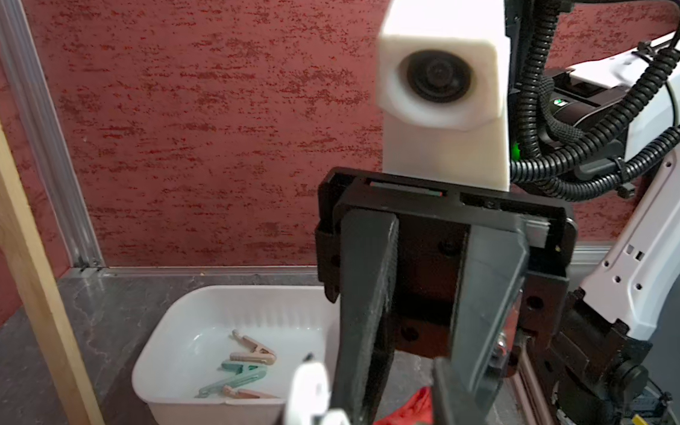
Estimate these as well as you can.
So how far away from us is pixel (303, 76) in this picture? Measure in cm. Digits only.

62.6

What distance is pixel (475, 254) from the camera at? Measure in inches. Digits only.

5.4

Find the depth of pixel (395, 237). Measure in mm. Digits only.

147

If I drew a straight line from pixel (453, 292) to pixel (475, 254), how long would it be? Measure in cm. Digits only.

2.3

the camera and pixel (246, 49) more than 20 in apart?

yes

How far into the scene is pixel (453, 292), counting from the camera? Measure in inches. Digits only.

6.1

